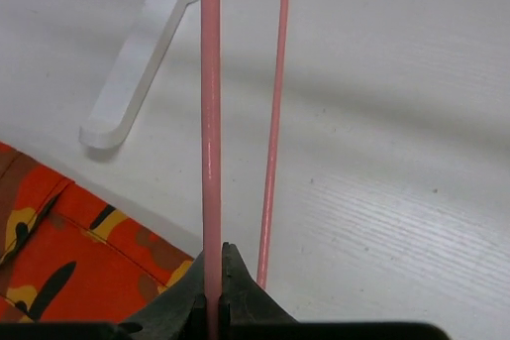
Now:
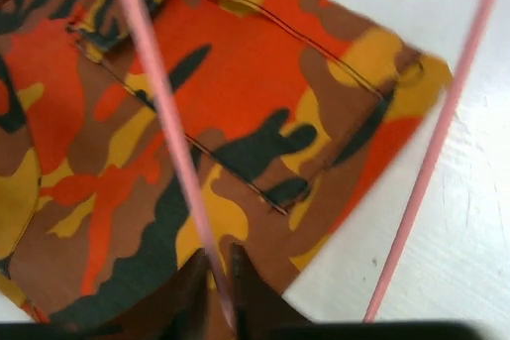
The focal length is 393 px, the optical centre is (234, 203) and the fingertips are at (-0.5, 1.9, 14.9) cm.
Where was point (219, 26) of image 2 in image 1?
[81, 247]
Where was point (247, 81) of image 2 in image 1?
[103, 299]
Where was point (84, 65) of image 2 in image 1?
out of view
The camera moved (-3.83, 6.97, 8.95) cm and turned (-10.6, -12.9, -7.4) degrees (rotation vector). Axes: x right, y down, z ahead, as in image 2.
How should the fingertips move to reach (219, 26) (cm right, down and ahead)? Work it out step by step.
In image 1: (81, 247)
Lens distortion: small
Without the rotation = (81, 247) rotated by (10.6, 12.9, 7.4) degrees = (177, 160)
Parallax in y = 160 − 26 = 134 px
Pixels from centre = 160 − 203 = -43 px
Depth = (focal length × move down − pixels from centre × move ahead) ÷ parallax = (393 × 6.97 − (-43) × 8.95) ÷ 134 = (2739.21 − (-384.85)) ÷ 134 = 3124.06 ÷ 134 = 23.3 cm
Right of the camera = (x − centre x) × depth ÷ focal length = (219 − 234) × 23.3 ÷ 393 = -0.9 cm
Down from the camera = (y − centre y) × depth ÷ focal length = (26 − 203) × 23.3 ÷ 393 = -10.5 cm
From the fingertips = (right, down, depth) − fingertips = (-0.9, -10.5, 23.3) − (-0.5, 1.9, 14.9) = (-0.4, -12.4, 8.4) cm
Is that point where the fingertips would close? no
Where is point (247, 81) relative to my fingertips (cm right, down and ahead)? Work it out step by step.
In image 1: (103, 299)
Lens distortion: small
Without the rotation = (103, 299) rotated by (10.6, 12.9, 7.4) degrees = (192, 211)
Parallax in y = 211 − 81 = 130 px
Pixels from centre = 211 − 203 = 8 px
Depth = (focal length × move down − pixels from centre × move ahead) ÷ parallax = (393 × 6.97 − 8 × 8.95) ÷ 130 = (2739.21 − 71.6) ÷ 130 = 2667.61 ÷ 130 = 20.5 cm
Right of the camera = (x − centre x) × depth ÷ focal length = (247 − 234) × 20.5 ÷ 393 = 0.7 cm
Down from the camera = (y − centre y) × depth ÷ focal length = (81 − 203) × 20.5 ÷ 393 = -6.4 cm
From the fingertips = (right, down, depth) − fingertips = (0.7, -6.4, 20.5) − (-0.5, 1.9, 14.9) = (1.2, -8.3, 5.6) cm
Is that point where the fingertips would close? no
